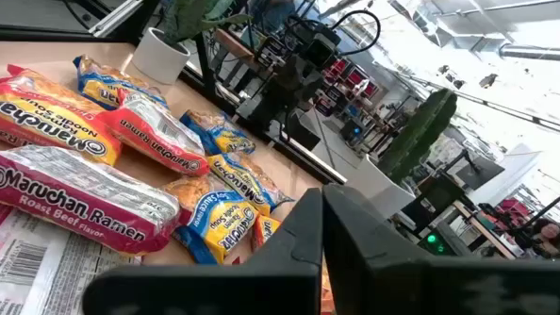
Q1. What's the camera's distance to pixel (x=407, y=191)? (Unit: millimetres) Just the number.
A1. 652

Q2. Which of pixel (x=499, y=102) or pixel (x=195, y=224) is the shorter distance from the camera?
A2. pixel (x=195, y=224)

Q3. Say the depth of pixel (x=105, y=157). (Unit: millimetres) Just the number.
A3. 308

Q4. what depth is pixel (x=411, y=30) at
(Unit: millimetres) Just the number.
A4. 4579

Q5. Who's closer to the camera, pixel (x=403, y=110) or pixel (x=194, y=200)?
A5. pixel (x=194, y=200)

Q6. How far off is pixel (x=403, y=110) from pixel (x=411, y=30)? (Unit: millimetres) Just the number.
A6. 1225

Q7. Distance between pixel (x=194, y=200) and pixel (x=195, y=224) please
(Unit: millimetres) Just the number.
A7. 35

